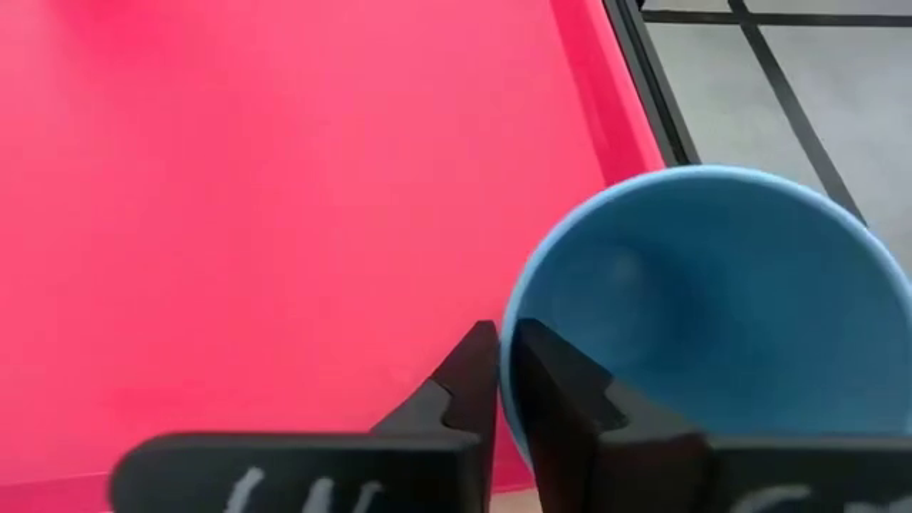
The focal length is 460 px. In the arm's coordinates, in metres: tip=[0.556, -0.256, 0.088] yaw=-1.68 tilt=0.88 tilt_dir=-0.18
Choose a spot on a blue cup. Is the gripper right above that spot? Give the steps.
Blue cup: pixel (717, 284)
Where the gripper would land: (501, 338)
Offset right in the image ≈ 0.063 m
Offset up in the image ≈ 0.020 m
Image right, in the arm's axes = (cos(yaw), sin(yaw)) = (cos(-1.68), sin(-1.68)) = (-0.109, -0.994)
Image up, in the arm's axes = (-sin(yaw), cos(yaw)) = (0.994, -0.109)
Move = offset right * image right + offset up * image up = 0.063 * (-0.109, -0.994) + 0.020 * (0.994, -0.109) = (0.013, -0.065) m
Goal = tip + move = (0.556, -0.256) + (0.013, -0.065) = (0.569, -0.321) m
Distance to move = sqrt(0.013^2 + (-0.065)^2) = 0.066 m
Lined up (within 0.02 m)? 0.066 >= 0.02, so no
